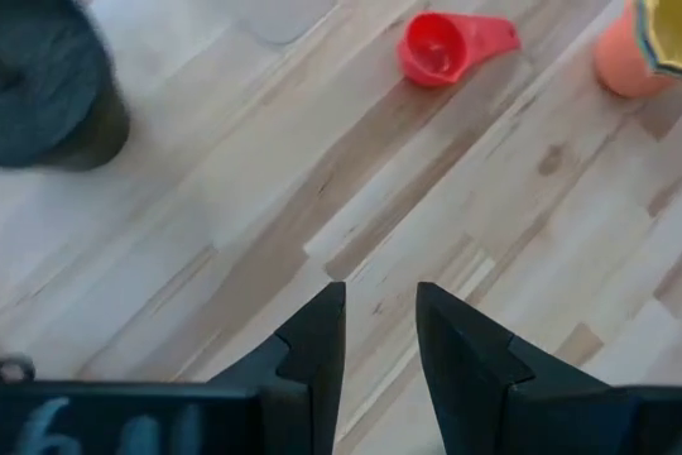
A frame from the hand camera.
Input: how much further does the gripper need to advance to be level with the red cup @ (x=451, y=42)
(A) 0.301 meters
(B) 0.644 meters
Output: A
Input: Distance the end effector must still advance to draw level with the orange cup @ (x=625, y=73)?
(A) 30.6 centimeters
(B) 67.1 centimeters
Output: A
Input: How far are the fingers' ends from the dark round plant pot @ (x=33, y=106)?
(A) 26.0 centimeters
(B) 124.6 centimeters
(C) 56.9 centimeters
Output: A
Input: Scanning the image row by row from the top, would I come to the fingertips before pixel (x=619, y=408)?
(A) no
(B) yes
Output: B
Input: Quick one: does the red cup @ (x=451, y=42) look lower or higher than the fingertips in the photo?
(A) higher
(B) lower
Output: A
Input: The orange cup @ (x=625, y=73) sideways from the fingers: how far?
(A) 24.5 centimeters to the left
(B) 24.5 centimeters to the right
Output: B
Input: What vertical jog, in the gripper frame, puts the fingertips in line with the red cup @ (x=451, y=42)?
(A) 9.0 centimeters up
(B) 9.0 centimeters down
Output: A
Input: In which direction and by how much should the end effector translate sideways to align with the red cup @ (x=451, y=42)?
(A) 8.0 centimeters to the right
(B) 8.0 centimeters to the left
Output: A
